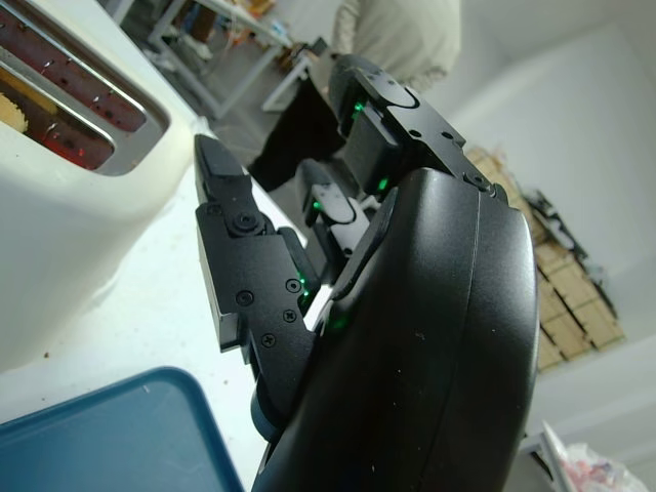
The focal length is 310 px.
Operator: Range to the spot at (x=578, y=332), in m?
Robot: ~2.86 metres
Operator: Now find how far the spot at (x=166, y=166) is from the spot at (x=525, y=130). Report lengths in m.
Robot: ~3.29 metres
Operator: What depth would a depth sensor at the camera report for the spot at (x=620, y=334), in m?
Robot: ~2.73 metres
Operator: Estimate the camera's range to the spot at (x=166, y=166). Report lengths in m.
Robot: ~0.15 metres
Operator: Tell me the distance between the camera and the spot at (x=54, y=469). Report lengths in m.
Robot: ~0.17 metres
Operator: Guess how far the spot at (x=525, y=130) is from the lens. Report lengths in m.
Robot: ~2.69 metres
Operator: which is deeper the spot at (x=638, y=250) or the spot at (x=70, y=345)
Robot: the spot at (x=638, y=250)
